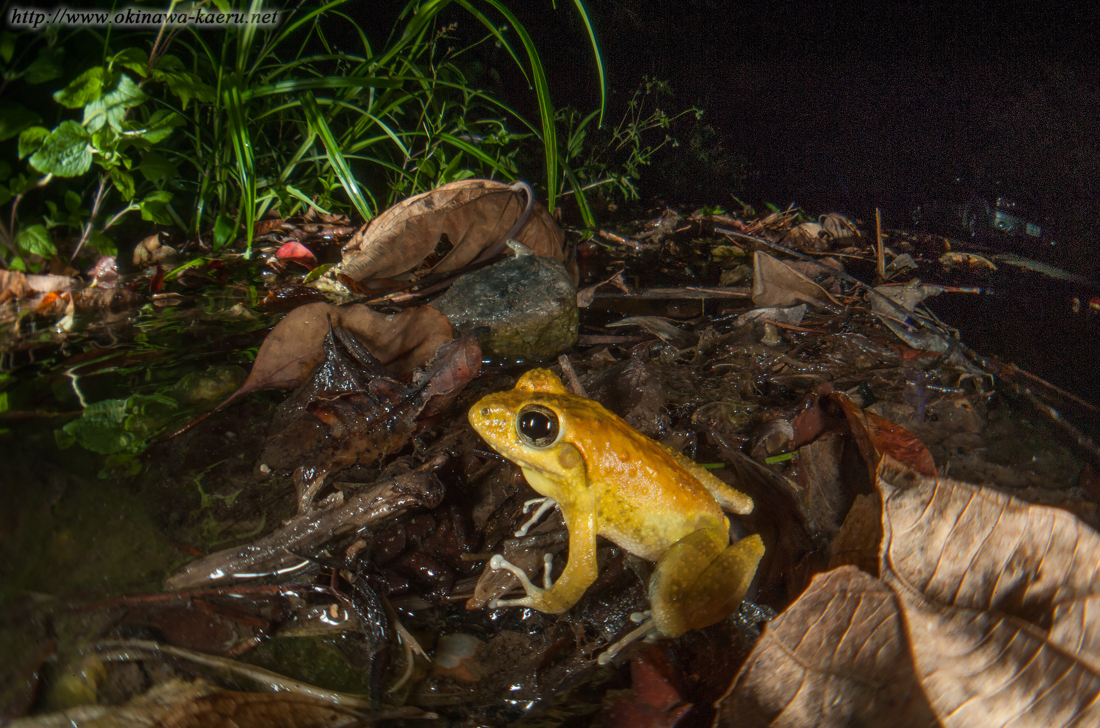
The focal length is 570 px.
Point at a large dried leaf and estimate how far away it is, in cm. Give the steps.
Pixel: (451, 219)
Endpoints: (345, 248), (548, 212)
Size in the image = sqrt((548 - 345)^2 + (248 - 212)^2) = 206 px
Real size ≈ 6.0 cm
Depth = focal length * real size / size in the image = 570 * 6.0 / 206 = 16.6 cm
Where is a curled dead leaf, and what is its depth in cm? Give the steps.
Pixel: (311, 332)
Endpoints: (168, 435), (448, 321)
Size in the image = sqrt((448 - 168)^2 + (435 - 321)^2) = 302 px
Real size ≈ 6.6 cm
Depth = focal length * real size / size in the image = 570 * 6.6 / 302 = 12.5 cm
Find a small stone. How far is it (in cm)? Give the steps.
Pixel: (516, 308)
Endpoints: (433, 301), (577, 314)
Size in the image = sqrt((577 - 433)^2 + (314 - 301)^2) = 145 px
Real size ≈ 3.9 cm
Depth = focal length * real size / size in the image = 570 * 3.9 / 145 = 15.3 cm
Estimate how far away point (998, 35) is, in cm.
14.3
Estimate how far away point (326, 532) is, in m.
0.095
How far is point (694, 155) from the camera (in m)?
0.243
